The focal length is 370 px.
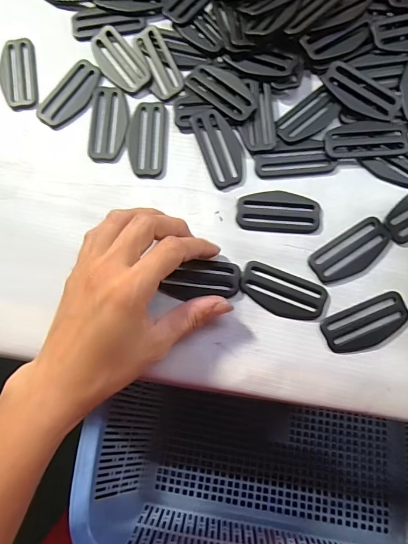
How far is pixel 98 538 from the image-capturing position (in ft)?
1.00

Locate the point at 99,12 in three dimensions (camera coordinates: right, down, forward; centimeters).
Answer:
(-8.5, -21.1, 29.9)

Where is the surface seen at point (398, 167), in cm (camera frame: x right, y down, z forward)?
(14.1, -7.6, 26.7)

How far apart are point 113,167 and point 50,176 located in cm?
4.7

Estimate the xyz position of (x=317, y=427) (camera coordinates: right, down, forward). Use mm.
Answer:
(129, 177, 417)

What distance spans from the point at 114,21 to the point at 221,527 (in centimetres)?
46.7

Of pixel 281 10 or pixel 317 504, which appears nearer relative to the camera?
pixel 281 10

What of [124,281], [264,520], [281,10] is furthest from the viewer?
[264,520]

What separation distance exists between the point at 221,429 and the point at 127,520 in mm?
127

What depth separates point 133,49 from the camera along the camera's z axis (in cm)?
29.0

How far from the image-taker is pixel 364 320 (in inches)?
9.83

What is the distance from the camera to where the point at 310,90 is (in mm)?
281

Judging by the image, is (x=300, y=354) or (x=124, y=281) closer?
(x=124, y=281)

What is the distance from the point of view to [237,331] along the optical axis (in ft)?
0.82

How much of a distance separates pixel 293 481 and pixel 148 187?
0.34 meters

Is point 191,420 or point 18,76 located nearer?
point 18,76

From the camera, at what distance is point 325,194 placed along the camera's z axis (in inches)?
10.51

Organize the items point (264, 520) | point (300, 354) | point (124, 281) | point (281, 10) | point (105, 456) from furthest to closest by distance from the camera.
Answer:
point (264, 520)
point (105, 456)
point (281, 10)
point (300, 354)
point (124, 281)

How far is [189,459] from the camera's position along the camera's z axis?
1.327 feet

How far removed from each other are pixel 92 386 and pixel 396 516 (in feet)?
1.20

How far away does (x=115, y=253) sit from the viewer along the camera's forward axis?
0.21m

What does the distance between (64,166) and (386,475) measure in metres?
0.44

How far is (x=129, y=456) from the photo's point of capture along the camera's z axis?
37.4cm
